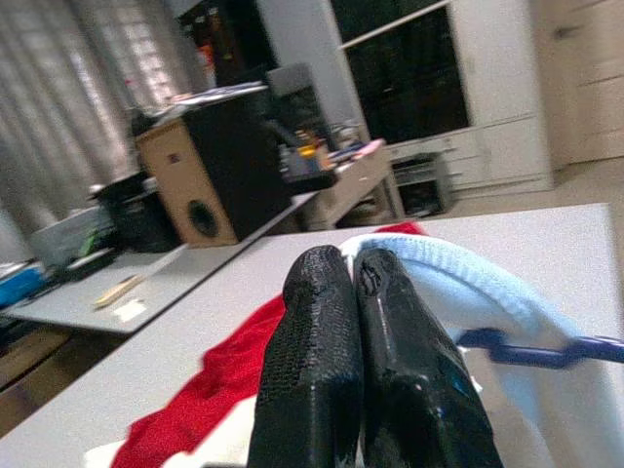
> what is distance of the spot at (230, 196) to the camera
96.8 cm
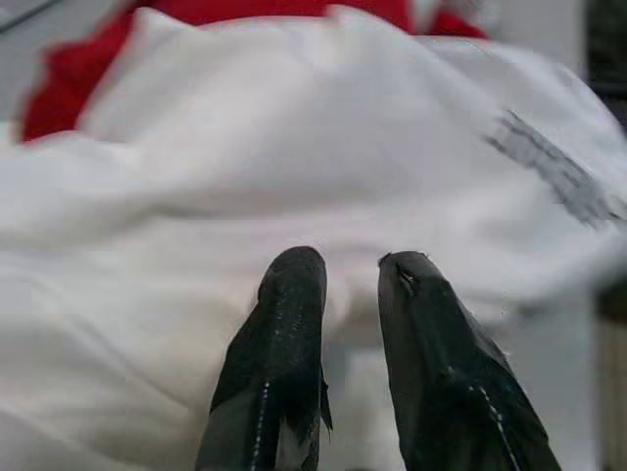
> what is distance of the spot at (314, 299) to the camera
7.5 cm
